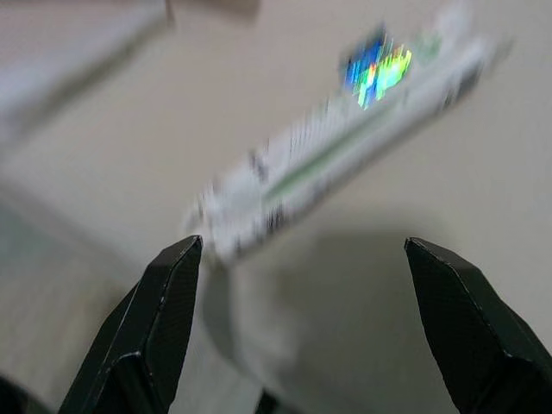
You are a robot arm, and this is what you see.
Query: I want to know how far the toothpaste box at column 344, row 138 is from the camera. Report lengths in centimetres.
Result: It's 16.5 cm away.
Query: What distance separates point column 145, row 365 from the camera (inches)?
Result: About 2.5 in.
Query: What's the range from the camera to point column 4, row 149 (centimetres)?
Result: 23.6 cm, roughly.
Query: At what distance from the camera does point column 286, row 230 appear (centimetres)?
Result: Estimated at 14.5 cm.
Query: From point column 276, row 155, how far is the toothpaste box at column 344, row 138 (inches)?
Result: They're about 1.3 in apart.
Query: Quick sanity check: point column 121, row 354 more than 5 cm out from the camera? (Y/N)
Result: Y
